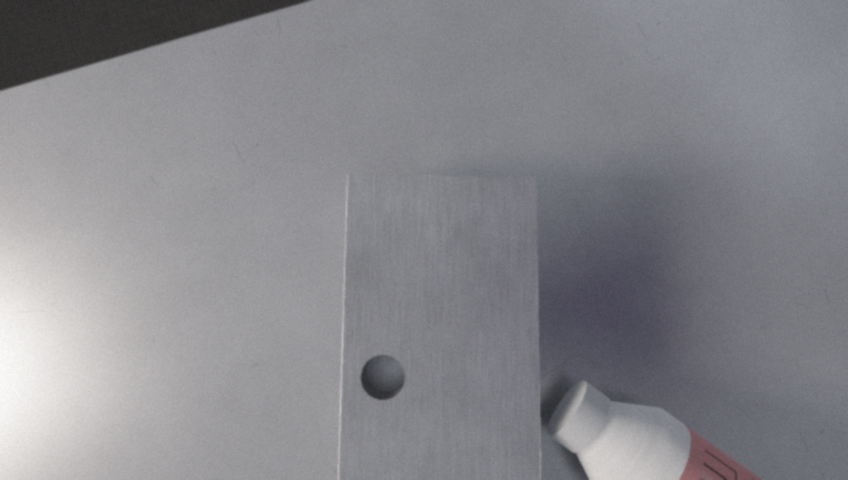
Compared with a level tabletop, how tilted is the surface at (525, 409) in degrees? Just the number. 0
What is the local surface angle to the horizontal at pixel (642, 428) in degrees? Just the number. 43
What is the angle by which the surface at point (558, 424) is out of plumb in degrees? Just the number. 1
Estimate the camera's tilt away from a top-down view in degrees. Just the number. 8
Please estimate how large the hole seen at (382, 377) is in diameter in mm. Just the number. 20
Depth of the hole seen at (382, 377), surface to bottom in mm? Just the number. 34
